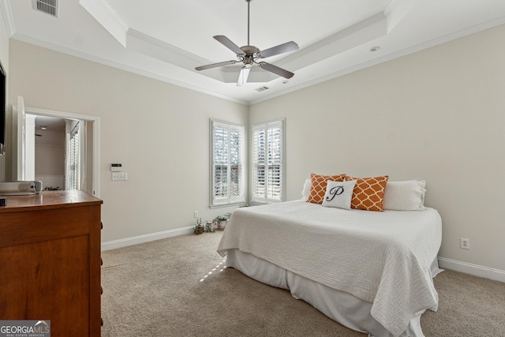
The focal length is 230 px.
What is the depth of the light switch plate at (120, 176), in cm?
355.9
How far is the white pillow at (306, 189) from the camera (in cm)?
377.9
